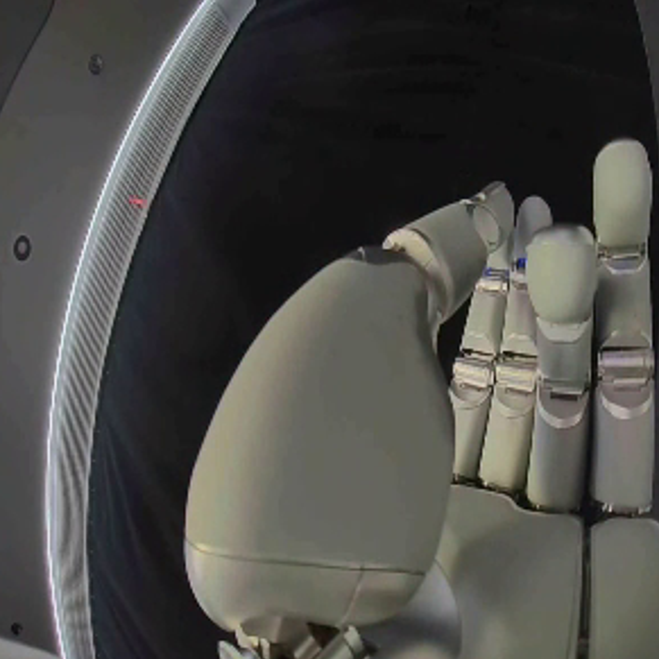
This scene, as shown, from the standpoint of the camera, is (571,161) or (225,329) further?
(225,329)

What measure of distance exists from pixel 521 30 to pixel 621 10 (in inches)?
13.80

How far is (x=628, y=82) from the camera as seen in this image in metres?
0.402

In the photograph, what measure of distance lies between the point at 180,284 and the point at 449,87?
1.000 meters

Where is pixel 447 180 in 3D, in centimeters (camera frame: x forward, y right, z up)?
(62.2, 25.6, 27.3)

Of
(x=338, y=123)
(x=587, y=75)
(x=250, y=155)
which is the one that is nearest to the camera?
(x=587, y=75)

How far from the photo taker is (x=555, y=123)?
1.649ft

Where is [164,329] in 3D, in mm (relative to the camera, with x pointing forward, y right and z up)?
(1070, -605, -6)

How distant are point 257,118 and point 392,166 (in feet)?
1.995

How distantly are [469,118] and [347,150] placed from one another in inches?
12.97

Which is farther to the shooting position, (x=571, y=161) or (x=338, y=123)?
(x=338, y=123)

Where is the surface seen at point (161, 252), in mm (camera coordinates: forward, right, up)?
(1175, -690, 232)

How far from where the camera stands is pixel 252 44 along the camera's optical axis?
3.921 feet

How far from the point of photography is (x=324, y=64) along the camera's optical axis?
906mm

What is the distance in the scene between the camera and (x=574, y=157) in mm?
475

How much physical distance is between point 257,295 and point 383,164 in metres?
0.437

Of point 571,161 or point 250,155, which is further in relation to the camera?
point 250,155

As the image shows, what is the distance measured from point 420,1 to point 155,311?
1293mm

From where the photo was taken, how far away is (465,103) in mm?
627

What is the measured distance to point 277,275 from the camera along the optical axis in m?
0.826

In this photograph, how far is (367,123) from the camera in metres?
0.763

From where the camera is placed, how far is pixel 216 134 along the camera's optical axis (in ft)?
3.750

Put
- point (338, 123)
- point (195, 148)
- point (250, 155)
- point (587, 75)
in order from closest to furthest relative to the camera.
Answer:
1. point (587, 75)
2. point (338, 123)
3. point (250, 155)
4. point (195, 148)
